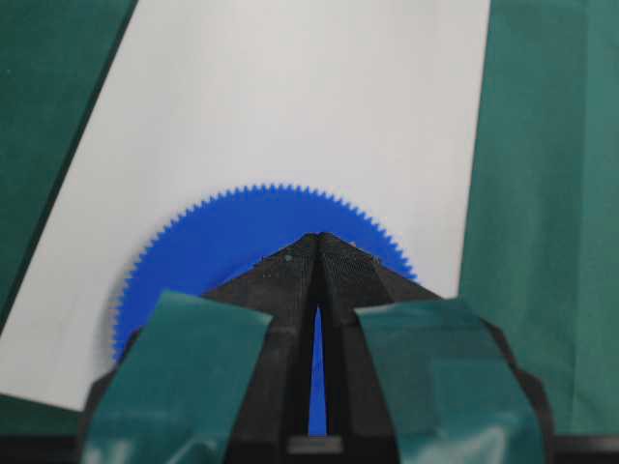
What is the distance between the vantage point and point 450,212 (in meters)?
0.341

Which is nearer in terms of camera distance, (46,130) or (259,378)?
(259,378)

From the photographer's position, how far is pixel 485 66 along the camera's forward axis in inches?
15.31

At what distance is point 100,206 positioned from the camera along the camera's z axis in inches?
12.78

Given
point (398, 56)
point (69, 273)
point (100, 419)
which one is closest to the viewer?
point (100, 419)

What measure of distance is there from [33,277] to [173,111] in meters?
0.120

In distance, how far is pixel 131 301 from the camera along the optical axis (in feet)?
0.945

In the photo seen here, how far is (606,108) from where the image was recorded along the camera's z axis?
1.260 feet

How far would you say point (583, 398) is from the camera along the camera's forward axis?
0.316 m

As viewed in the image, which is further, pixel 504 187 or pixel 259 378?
pixel 504 187

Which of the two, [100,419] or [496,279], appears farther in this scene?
[496,279]

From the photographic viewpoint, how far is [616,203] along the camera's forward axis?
0.360 metres

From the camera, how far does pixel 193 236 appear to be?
11.85 inches

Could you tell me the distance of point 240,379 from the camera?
72mm

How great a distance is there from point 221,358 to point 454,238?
27.7cm

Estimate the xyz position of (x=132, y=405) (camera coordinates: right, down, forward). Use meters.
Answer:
(-0.018, 0.019, 0.067)

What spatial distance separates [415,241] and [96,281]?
0.545 ft

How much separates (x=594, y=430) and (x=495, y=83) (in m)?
0.209

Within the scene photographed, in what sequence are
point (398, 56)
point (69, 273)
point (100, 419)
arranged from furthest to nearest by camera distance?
1. point (398, 56)
2. point (69, 273)
3. point (100, 419)

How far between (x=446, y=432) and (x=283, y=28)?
1.161 feet

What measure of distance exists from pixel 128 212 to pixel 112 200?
0.036ft

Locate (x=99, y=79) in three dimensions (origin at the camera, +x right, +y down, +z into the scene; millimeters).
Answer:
(-118, -88, 365)

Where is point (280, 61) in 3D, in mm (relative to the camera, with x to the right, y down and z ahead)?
(-11, -101, 374)
